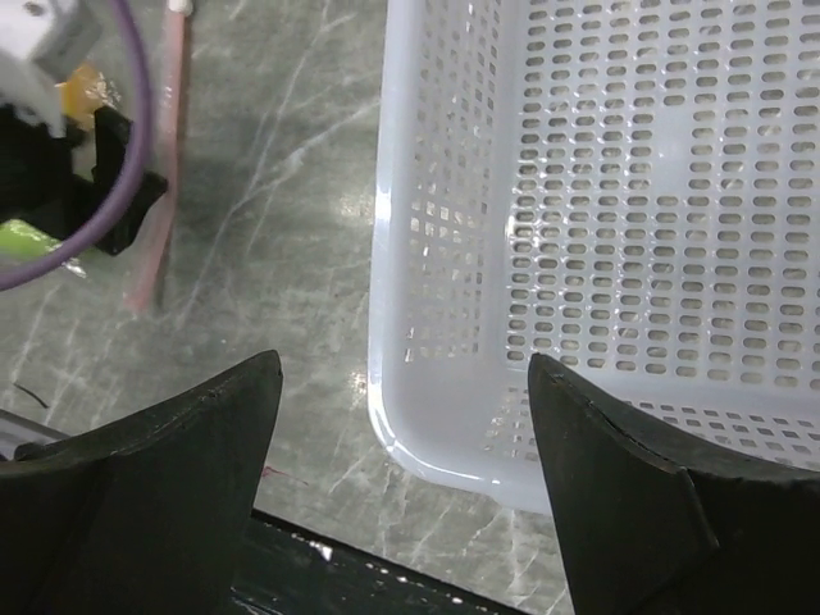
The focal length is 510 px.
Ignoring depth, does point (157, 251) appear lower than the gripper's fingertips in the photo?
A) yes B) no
B)
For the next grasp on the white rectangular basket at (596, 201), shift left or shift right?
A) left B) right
B)
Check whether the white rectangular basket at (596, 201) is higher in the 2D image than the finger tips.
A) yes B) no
A)
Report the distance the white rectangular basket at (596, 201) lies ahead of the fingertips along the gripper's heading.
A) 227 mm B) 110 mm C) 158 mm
C)
